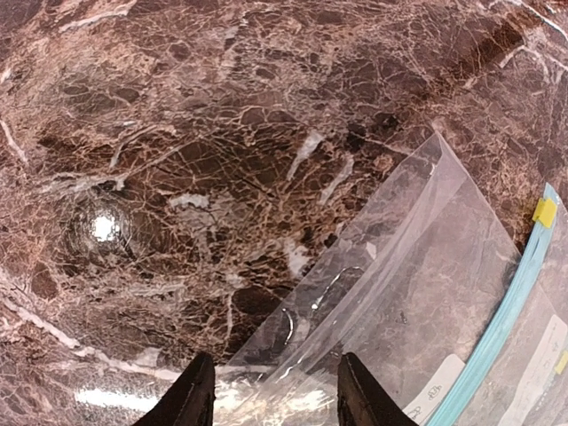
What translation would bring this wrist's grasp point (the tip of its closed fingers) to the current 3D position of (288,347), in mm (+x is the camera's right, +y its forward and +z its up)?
(5, 20, -2)

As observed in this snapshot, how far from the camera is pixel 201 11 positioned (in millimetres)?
118

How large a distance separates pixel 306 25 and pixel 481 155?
104 millimetres

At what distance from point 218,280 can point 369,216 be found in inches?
2.54

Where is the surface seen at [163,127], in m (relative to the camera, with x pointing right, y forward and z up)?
(-0.045, 0.114, 0.035)

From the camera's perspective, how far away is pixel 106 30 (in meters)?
0.11

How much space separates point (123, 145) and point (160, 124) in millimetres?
18

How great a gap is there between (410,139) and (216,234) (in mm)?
91

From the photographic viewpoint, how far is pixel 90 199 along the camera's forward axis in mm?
111

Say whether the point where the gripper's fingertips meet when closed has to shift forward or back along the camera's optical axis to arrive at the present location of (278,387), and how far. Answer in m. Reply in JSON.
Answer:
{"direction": "forward", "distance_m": 0.019}

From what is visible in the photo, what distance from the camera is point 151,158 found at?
114mm

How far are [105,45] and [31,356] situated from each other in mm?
156

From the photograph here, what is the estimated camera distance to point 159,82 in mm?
115

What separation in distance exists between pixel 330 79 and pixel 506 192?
0.10 metres

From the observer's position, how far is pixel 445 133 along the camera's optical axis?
0.12m

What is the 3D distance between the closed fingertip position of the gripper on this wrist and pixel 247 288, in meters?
0.03

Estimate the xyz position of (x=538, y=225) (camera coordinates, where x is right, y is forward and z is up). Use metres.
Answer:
(0.142, 0.121, -0.007)

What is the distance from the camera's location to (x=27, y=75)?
0.363 feet

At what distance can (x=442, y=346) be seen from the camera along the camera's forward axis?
115 millimetres

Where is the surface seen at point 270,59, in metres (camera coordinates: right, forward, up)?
(-0.002, 0.119, 0.065)

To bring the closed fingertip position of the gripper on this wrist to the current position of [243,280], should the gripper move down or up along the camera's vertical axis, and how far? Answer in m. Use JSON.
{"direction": "up", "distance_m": 0.027}

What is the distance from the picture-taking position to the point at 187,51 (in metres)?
0.12
